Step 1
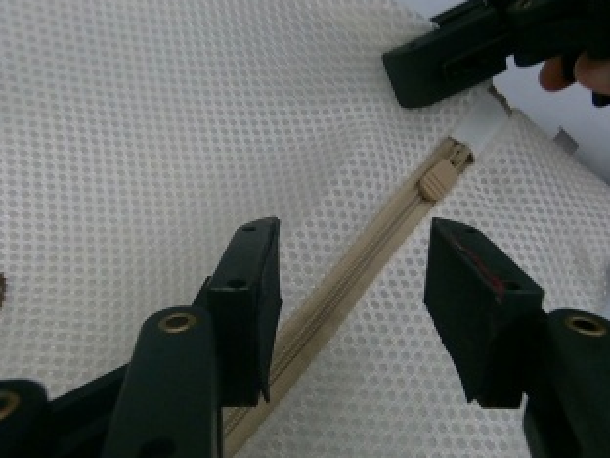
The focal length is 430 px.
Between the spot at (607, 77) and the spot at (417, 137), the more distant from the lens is the spot at (417, 137).
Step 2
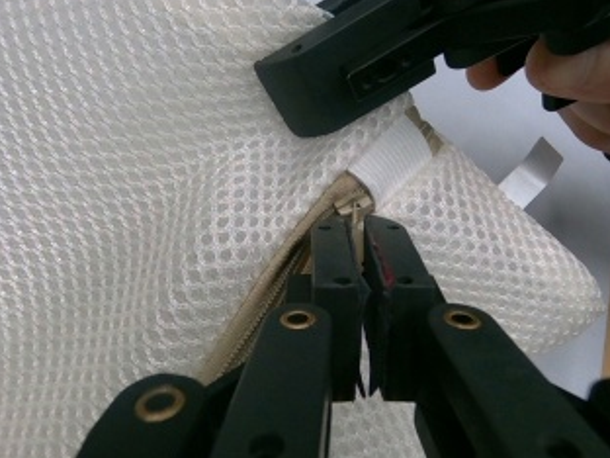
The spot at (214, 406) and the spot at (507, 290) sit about 10.2 cm from each other.
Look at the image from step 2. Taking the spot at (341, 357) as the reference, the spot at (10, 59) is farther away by 7.7 cm.
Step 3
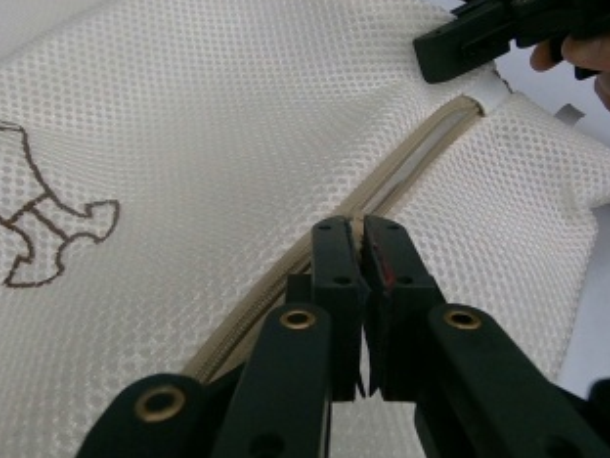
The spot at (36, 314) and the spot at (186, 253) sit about 5.3 cm from each other.
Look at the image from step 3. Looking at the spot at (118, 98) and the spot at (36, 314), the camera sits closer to the spot at (36, 314).
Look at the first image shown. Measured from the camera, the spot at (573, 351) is 6.2 cm away.
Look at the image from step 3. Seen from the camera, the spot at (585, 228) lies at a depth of 18.6 cm.
